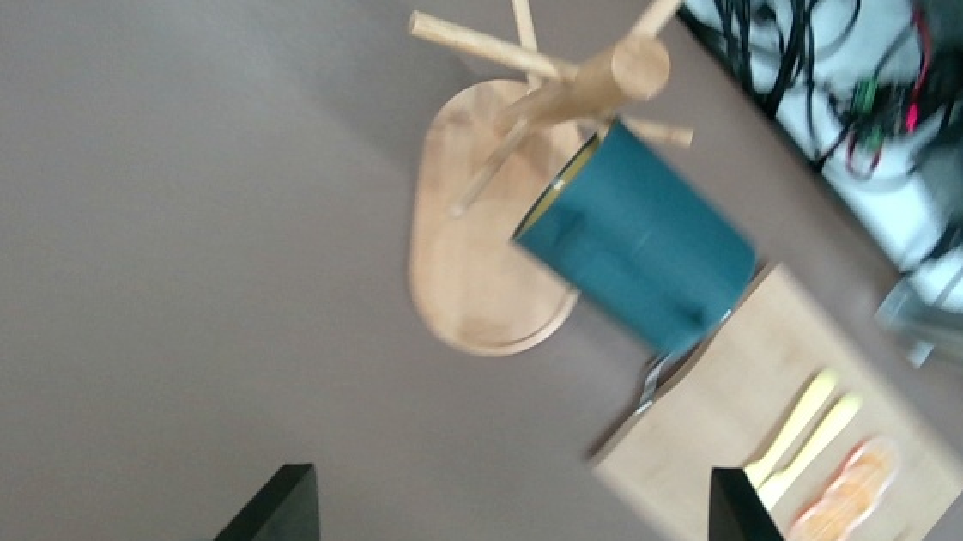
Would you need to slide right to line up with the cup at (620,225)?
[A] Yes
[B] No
A
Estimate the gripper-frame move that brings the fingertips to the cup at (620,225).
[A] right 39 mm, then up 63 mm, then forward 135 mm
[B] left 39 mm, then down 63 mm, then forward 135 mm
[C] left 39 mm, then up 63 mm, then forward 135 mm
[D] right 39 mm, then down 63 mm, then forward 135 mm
A
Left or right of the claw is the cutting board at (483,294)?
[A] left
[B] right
A
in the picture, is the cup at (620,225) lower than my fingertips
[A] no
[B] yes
A
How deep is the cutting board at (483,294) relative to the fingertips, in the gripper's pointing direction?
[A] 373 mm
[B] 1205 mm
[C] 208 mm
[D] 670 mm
A
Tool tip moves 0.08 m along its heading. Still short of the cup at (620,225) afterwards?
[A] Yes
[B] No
A
